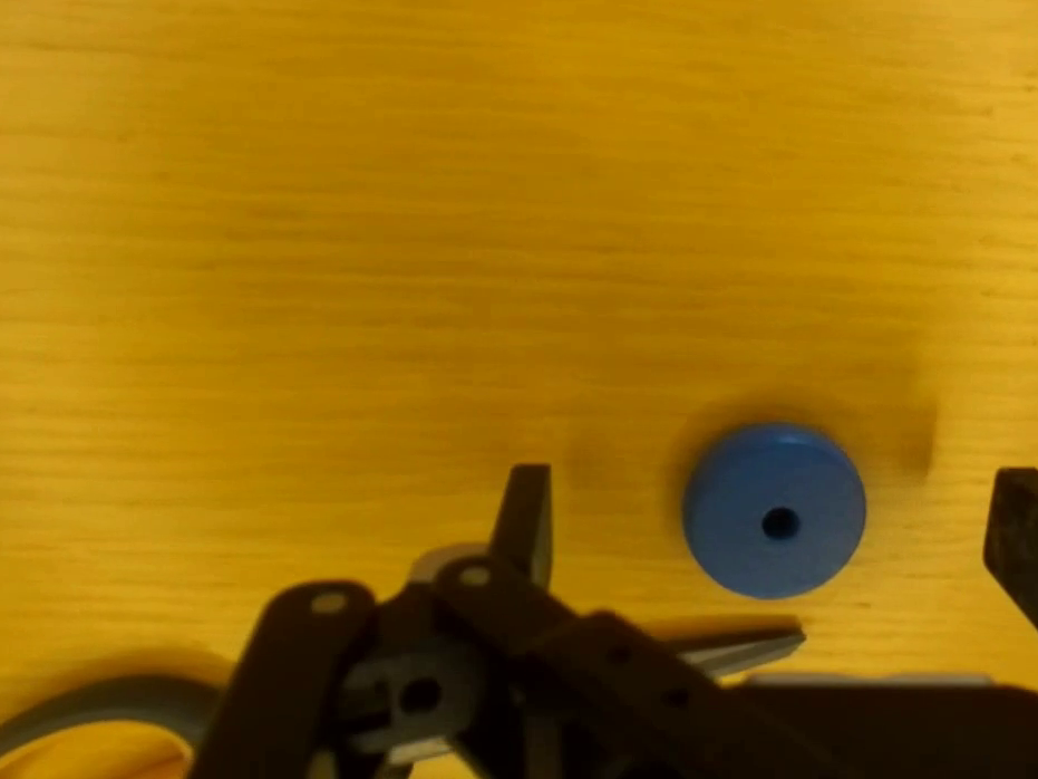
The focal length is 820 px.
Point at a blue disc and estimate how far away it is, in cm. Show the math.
Pixel: (776, 507)
Opposite edges: (684, 511), (865, 511)
Apparent size = 865 - 684 = 181 px
Real size ≈ 3.7 cm
Depth = focal length × real size / apparent size = 820 × 3.7 / 181 = 16.8 cm
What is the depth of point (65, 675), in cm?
18.1
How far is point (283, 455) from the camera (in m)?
0.167
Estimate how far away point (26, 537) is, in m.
0.170
